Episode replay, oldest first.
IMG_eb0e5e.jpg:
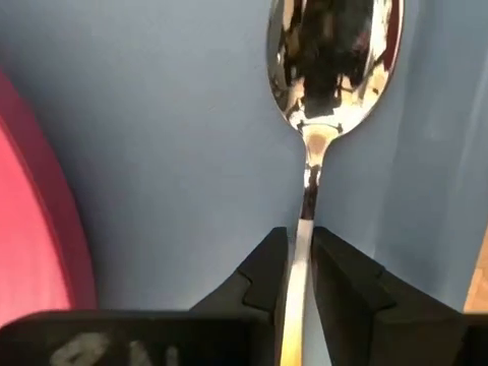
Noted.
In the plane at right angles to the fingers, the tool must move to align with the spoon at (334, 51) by 0.2 in right and 2.3 in up.
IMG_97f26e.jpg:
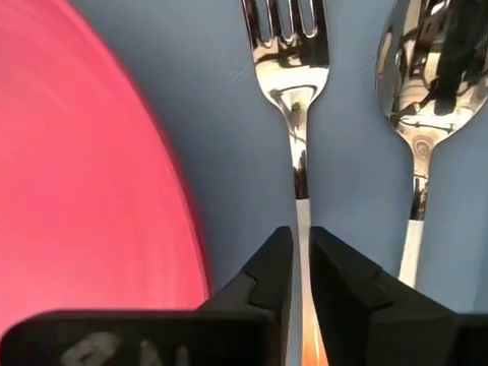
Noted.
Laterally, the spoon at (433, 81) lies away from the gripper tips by 1.4 in right.
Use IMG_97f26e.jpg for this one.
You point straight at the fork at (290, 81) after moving 0.2 in left and 1.9 in up.
